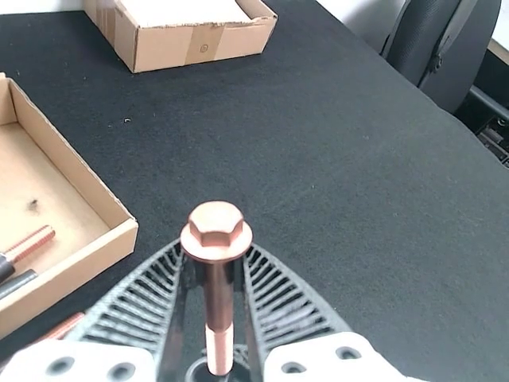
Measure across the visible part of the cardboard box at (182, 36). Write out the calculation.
Physical size ≈ 20.2 cm
Edge pixels: (105, 36), (270, 36)
Size in pixels = 270 - 105 = 165 px
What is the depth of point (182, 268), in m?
0.109
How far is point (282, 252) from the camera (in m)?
0.287
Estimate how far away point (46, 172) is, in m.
0.278
